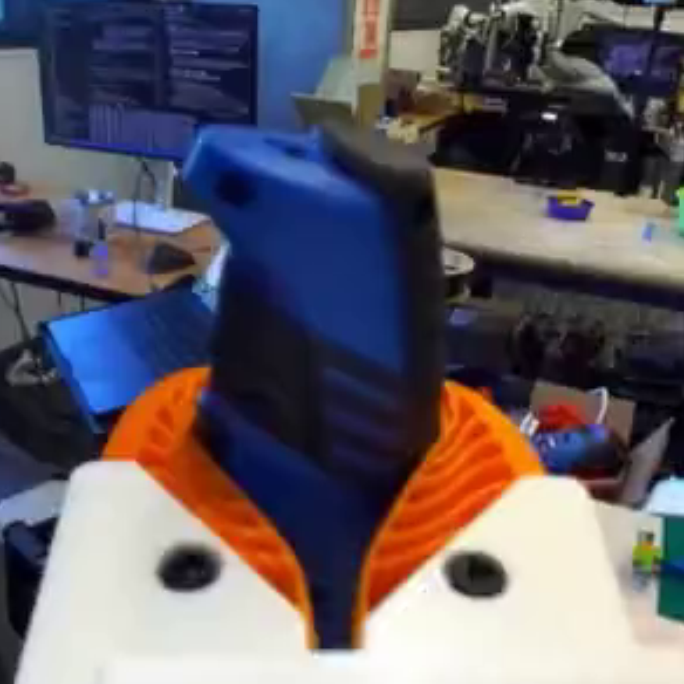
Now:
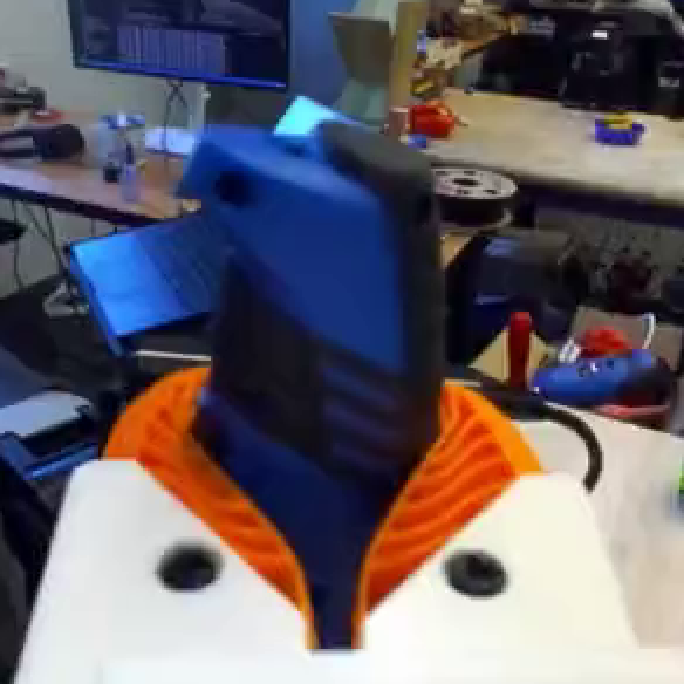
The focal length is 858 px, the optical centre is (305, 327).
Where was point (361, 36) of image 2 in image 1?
[325, 114]
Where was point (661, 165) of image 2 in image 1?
[610, 239]
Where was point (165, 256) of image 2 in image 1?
[137, 333]
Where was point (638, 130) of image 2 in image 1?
[587, 205]
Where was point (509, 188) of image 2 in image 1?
[467, 264]
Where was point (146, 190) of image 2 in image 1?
[117, 265]
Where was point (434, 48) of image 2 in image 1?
[393, 126]
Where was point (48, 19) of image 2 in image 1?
[19, 98]
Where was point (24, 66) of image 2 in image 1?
out of view
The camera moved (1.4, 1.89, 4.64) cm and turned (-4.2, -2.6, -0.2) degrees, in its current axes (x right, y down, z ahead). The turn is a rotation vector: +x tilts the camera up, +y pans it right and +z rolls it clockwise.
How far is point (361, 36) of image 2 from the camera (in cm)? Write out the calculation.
Match in image 1: (325, 114)
Lens distortion: small
With the camera's turn undone = (325, 114) rotated by (4.2, 2.6, 0.2) degrees = (366, 45)
Shift in y = 45 − 36 = 9 px, too small to triangulate
Depth ≈ 225.4 cm
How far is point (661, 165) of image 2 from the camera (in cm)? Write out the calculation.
Match in image 1: (610, 239)
Lens distortion: small
With the camera's turn undone = (610, 239) rotated by (4.2, 2.6, 0.2) degrees = (658, 174)
Shift in y = 174 − 165 = 9 px, too small to triangulate
Depth ≈ 217.5 cm
